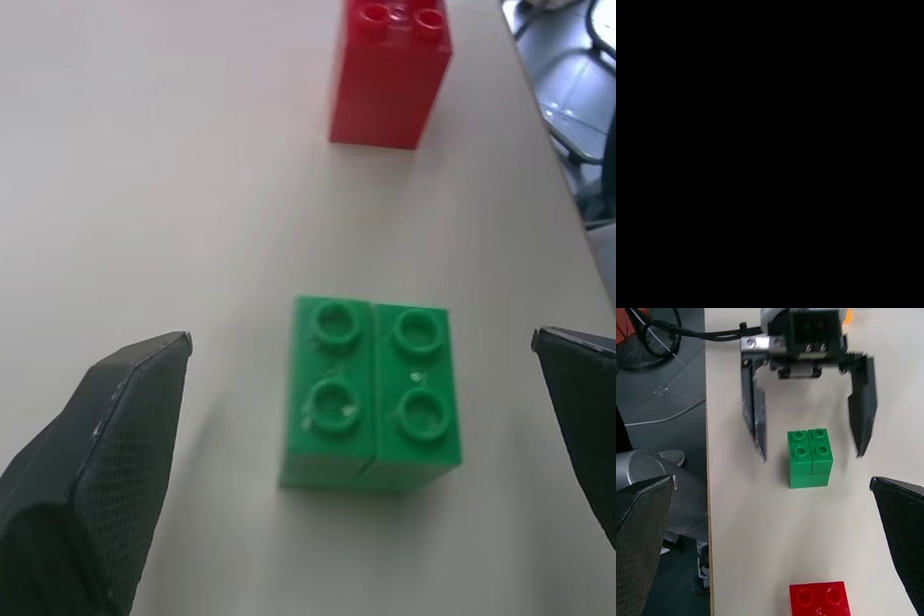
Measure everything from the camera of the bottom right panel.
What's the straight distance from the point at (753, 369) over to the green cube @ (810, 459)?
0.083 m
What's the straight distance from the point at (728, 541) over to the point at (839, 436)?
0.136 m
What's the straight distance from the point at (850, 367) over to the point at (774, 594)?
0.182 m
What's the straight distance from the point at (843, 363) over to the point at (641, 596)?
0.212 m
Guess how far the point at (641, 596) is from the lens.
0.068 m
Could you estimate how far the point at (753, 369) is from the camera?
0.219 m
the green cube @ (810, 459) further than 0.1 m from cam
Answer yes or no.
yes
